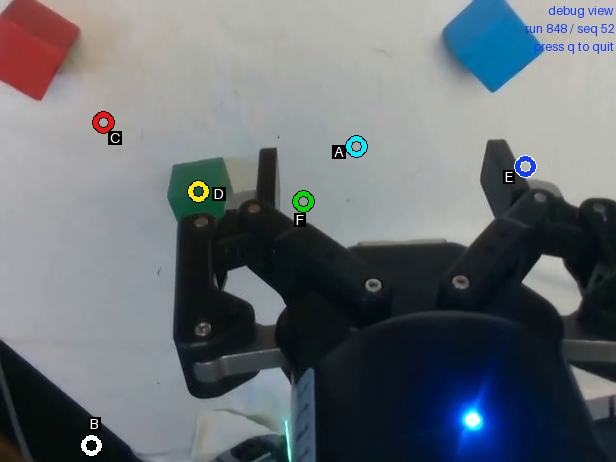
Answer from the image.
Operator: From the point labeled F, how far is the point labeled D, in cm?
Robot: about 11.9 centimetres
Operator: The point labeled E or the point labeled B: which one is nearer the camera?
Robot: the point labeled E
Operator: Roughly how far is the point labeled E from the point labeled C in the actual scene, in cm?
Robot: about 40.3 centimetres
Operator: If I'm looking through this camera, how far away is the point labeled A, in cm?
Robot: about 55.6 centimetres
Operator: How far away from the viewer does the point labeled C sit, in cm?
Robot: about 52.5 centimetres
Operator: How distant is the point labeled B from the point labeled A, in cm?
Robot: about 62.9 centimetres
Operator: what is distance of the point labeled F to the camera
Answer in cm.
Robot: about 59.6 centimetres
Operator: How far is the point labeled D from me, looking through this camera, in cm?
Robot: about 52.2 centimetres
